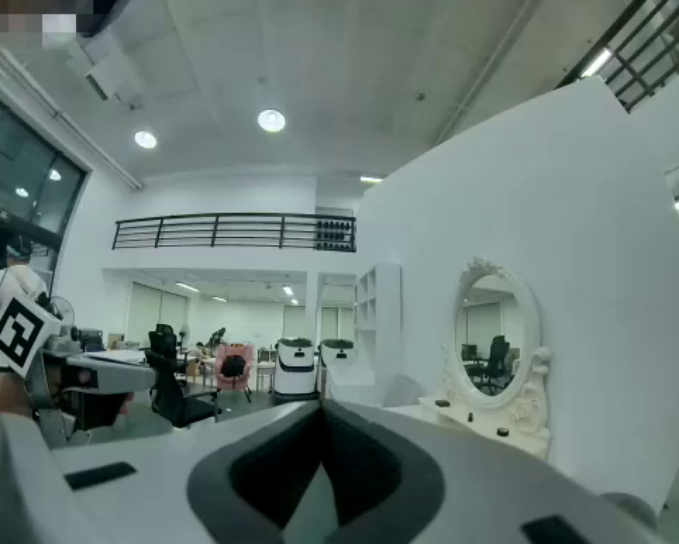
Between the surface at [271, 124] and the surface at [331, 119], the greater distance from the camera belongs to the surface at [331, 119].
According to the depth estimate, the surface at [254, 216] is 4.16 meters from the camera.
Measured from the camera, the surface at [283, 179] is 4.69 meters away.
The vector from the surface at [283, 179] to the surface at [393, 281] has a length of 3.93 meters.
